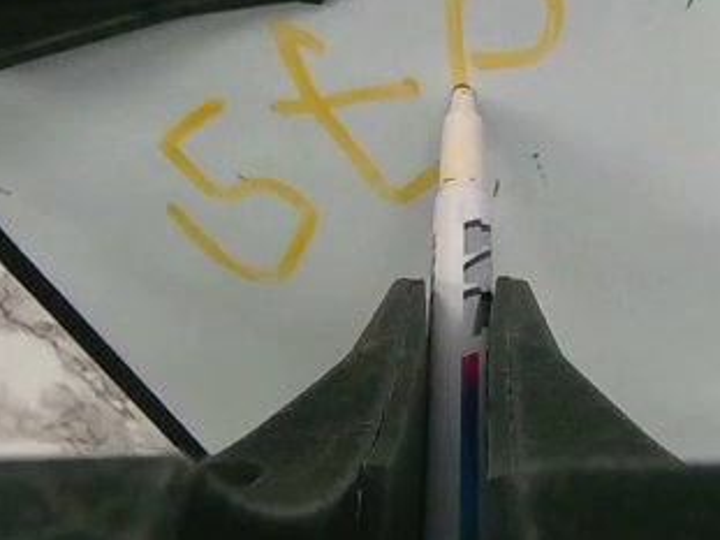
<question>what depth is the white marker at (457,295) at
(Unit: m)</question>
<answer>0.142 meters</answer>
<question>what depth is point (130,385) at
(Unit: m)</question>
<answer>0.232 meters</answer>
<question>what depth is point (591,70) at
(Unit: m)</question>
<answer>0.173 meters</answer>
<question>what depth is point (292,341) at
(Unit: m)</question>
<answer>0.219 meters</answer>
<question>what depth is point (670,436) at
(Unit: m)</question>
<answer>0.231 meters</answer>
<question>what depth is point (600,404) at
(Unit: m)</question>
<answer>0.094 meters</answer>
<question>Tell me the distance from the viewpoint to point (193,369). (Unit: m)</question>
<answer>0.227 meters</answer>
